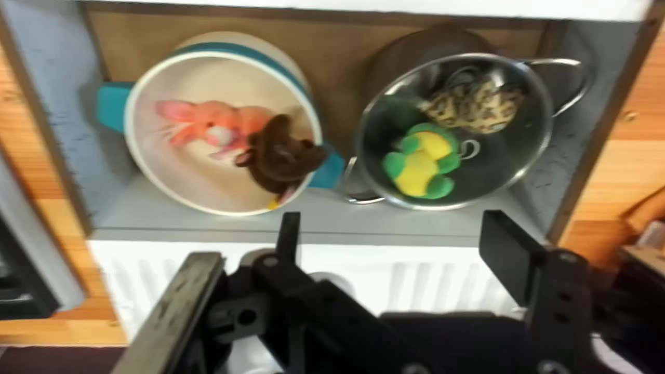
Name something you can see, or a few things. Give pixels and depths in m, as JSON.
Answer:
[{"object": "white pot", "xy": [223, 72], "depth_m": 0.270}, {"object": "brown toy", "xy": [280, 155], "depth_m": 0.243}]

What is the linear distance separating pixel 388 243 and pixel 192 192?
0.150 metres

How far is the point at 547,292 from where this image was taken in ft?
0.304

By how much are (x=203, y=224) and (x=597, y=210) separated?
26.9 centimetres

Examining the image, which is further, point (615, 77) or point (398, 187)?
point (398, 187)

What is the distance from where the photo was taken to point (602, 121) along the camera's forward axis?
0.222 m

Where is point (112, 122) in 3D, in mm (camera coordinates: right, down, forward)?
(-140, -41, 244)

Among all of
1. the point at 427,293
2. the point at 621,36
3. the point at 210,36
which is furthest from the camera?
the point at 427,293

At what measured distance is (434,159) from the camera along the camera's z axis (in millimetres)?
293

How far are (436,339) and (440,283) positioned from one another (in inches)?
8.43

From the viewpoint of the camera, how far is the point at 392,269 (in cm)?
27.7

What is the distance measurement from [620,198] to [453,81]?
131 millimetres

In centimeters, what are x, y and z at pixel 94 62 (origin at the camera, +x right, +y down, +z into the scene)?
(-16.7, -8.8, 26.9)

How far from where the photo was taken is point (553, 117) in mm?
242

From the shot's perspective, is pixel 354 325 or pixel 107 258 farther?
pixel 107 258

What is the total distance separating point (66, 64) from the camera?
0.241 meters

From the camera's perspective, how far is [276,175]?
24.6cm

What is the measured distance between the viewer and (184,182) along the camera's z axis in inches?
11.34
